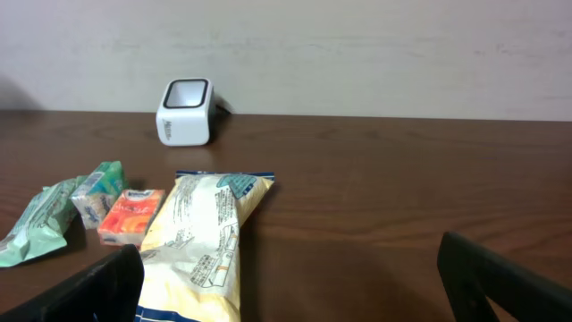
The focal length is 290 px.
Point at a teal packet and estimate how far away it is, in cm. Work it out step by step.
Position in the image: (96, 195)
Edge pixels: (80, 215), (122, 169)
Apparent span = sqrt((122 - 80)**2 + (215 - 169)**2) = 62 px
True span ~ 6.9 cm
Depth = focal length * true span / apparent span = 290 * 6.9 / 62 = 32.3 cm
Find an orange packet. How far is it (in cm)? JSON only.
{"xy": [121, 228], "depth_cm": 30.2}
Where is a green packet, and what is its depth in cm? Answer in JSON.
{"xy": [34, 238], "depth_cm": 29.1}
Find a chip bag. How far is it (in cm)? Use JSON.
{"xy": [189, 246], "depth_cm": 26.4}
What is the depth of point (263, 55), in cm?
55.9
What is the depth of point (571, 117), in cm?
56.1
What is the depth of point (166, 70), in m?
0.60
